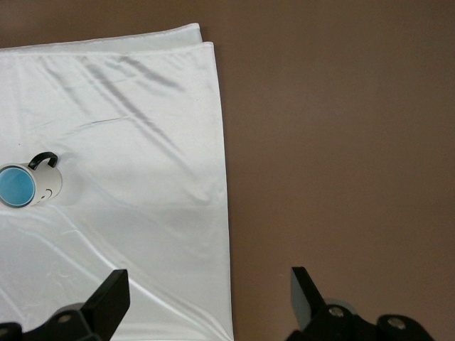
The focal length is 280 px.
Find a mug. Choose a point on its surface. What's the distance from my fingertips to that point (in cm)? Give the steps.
Where the fingertips would meet: pixel (211, 271), depth ≈ 16.4 cm
Mug: pixel (50, 184), depth ≈ 55.1 cm
Ahead = object depth - fingertip depth = 55.1 - 16.4 = 38.7 cm
Right of the fingertips ≈ -35.1 cm
Down from the fingertips ≈ -3.4 cm
Total distance = sqrt(ahead^2 + right^2 + down^2) = sqrt(38.7^2 + (-35.1)^2 + (-3.4)^2) = 52.4 cm
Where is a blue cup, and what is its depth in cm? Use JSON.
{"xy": [16, 187], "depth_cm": 50.3}
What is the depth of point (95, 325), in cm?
11.2
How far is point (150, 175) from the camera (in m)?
0.574
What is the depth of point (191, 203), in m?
0.573
